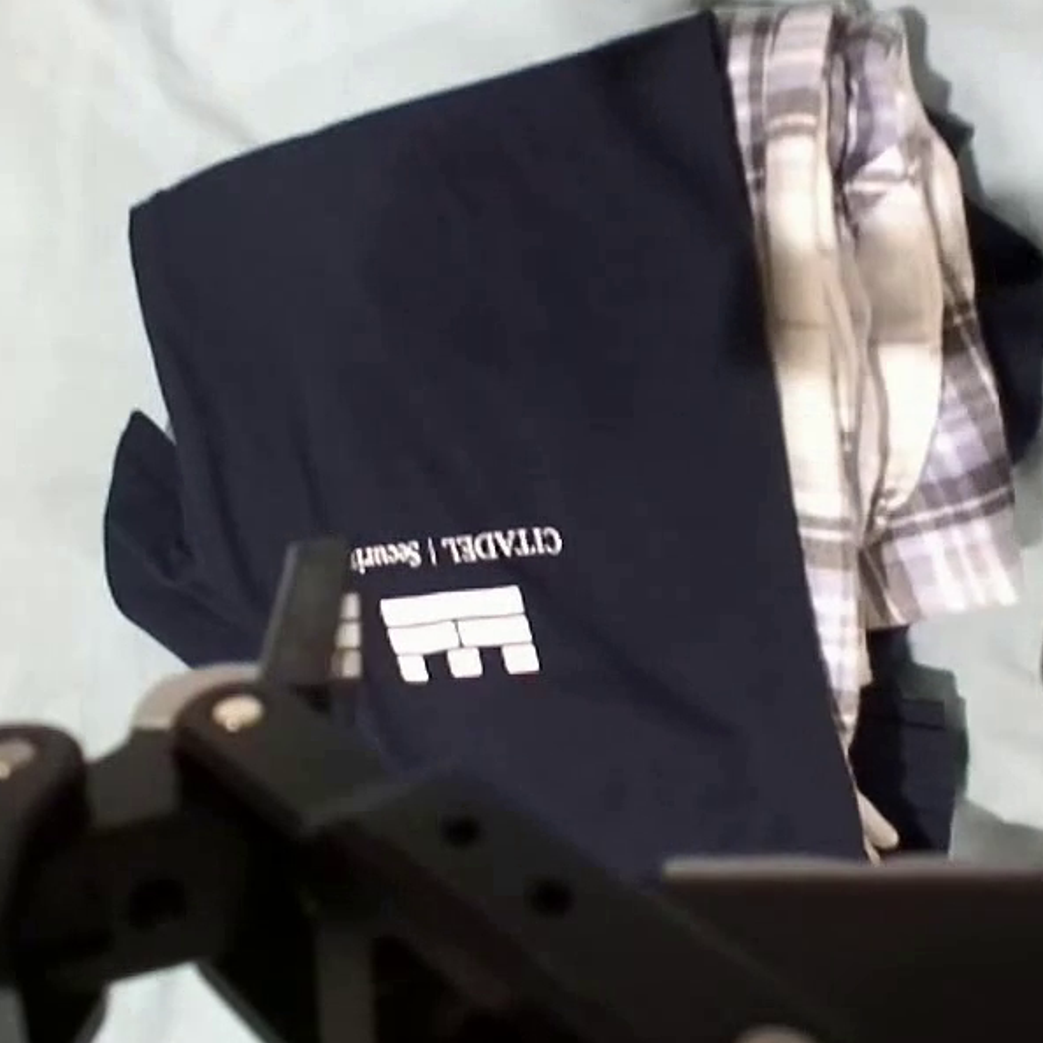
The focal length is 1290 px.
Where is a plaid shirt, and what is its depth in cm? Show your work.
Location: (898, 304)
Endpoints: (825, 2), (924, 617)
Span in pixels = √((924 − 825)² + (617 − 2)²) = 623 px
Real span ≈ 17.7 cm
Depth = focal length × real span / span in pixels = 1290 × 17.7 / 623 = 36.7 cm
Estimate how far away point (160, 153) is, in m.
0.486
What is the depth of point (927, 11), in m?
0.387
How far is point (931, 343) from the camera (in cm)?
35.8
